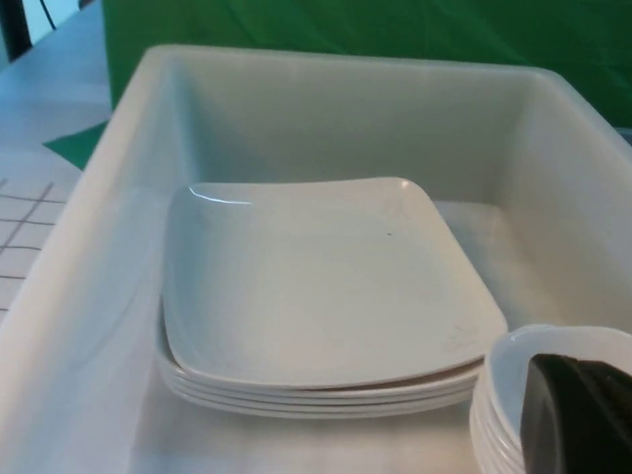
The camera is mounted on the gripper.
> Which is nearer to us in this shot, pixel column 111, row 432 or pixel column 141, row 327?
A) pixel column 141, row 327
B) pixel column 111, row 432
B
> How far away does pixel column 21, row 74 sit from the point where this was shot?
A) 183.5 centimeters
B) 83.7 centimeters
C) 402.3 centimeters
B
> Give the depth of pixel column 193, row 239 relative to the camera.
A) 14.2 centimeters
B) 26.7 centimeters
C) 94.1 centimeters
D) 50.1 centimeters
D
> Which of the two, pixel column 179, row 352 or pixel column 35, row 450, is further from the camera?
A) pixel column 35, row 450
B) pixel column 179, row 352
B
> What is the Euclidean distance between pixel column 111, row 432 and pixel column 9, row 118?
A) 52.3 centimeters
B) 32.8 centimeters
A
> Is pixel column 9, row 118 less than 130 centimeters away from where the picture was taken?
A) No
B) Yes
B
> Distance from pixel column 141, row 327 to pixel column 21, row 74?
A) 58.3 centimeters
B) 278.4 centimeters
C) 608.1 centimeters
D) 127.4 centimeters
A
